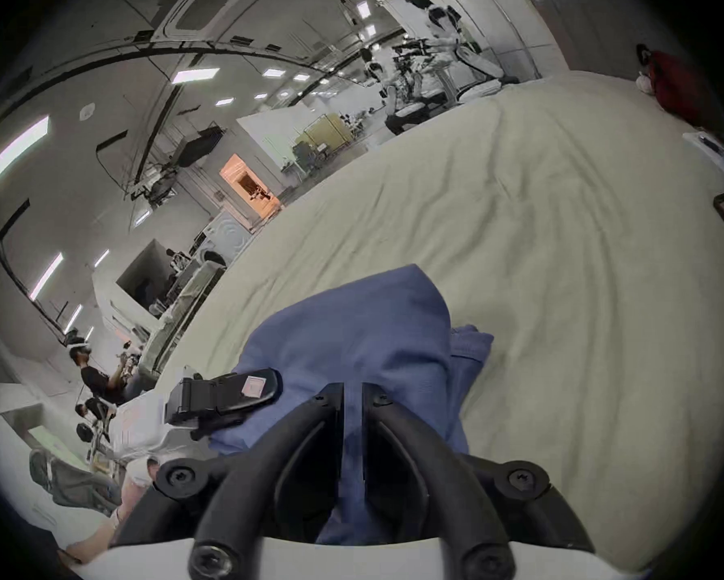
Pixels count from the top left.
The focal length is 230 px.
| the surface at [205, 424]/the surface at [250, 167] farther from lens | surface at [250, 167] |
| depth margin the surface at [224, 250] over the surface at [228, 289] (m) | 1.73 |
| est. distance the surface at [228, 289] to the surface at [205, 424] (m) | 0.66 |
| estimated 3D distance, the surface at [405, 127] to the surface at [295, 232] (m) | 3.38 |
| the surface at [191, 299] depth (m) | 1.61 |
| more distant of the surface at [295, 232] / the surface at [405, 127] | surface at [405, 127] |
